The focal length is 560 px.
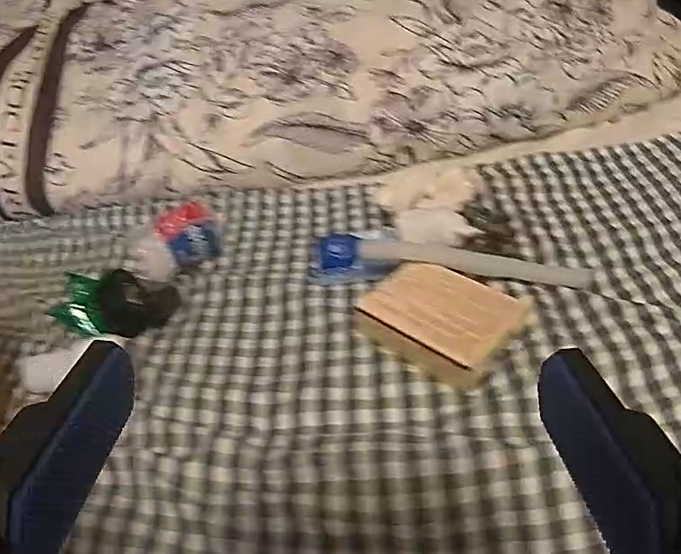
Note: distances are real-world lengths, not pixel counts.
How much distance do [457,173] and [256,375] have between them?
0.873 ft

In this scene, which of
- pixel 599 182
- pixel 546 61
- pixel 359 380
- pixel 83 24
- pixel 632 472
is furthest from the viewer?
pixel 83 24

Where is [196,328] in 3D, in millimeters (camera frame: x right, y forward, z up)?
(-122, 462, -46)

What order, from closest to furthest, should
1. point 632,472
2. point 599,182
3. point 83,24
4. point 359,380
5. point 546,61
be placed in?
1. point 632,472
2. point 359,380
3. point 599,182
4. point 546,61
5. point 83,24

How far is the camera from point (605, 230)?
0.458 m

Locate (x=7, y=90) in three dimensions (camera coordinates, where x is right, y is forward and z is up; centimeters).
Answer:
(-44.8, 61.7, 23.4)

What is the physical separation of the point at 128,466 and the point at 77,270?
0.282 meters

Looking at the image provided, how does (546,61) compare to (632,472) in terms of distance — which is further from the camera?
(546,61)

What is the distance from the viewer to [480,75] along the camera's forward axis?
592 millimetres

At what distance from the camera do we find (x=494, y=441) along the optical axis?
322 mm

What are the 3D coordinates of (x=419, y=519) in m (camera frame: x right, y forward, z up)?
(0.044, 0.295, -0.140)

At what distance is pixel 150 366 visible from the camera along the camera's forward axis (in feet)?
1.407

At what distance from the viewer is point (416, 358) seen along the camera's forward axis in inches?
15.25

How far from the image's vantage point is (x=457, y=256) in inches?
17.25

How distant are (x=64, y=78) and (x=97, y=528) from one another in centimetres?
58.2

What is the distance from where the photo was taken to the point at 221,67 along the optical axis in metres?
0.607

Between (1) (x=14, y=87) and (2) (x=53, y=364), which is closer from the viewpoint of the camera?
(2) (x=53, y=364)

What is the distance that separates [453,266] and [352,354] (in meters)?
0.107

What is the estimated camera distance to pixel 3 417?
39.0 cm

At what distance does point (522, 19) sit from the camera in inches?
23.97

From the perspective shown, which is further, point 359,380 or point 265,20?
point 265,20

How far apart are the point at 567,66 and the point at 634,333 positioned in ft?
1.235

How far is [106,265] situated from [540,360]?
43.4cm
